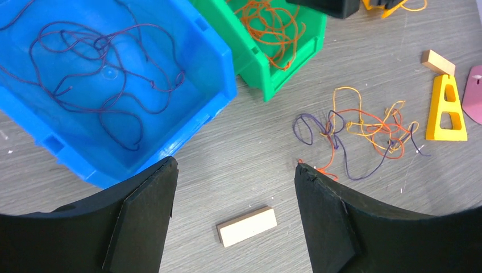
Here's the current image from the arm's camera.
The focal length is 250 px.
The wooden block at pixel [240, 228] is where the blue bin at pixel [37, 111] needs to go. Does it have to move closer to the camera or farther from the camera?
farther

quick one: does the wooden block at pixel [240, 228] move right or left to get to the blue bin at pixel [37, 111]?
left

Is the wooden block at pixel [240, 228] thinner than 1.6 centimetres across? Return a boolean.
false

